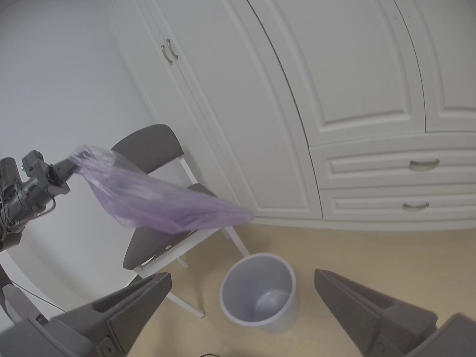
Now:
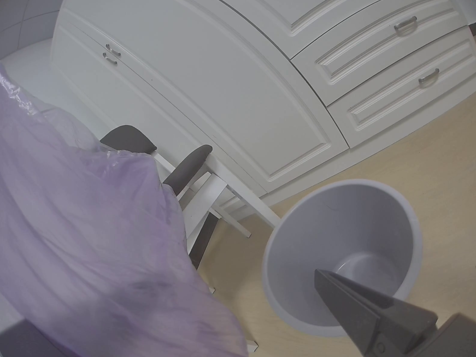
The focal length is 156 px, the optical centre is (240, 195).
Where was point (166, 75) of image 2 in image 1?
[211, 102]
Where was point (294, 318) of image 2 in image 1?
[225, 309]
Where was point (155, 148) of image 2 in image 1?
[181, 153]
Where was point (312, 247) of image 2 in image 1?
[255, 277]
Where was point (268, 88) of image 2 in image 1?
[283, 156]
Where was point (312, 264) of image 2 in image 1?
[252, 285]
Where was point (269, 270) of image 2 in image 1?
[226, 282]
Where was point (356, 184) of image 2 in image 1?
[285, 266]
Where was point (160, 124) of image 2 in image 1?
[193, 132]
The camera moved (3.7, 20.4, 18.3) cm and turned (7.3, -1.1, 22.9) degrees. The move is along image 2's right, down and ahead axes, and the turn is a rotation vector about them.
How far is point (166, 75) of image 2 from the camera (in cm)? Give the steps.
Match in image 1: (211, 102)
Lens distortion: too large to triangulate
Depth ≈ 45.4 cm
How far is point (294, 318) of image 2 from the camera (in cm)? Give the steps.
Match in image 1: (225, 309)
Lens distortion: too large to triangulate
Depth ≈ 14.9 cm
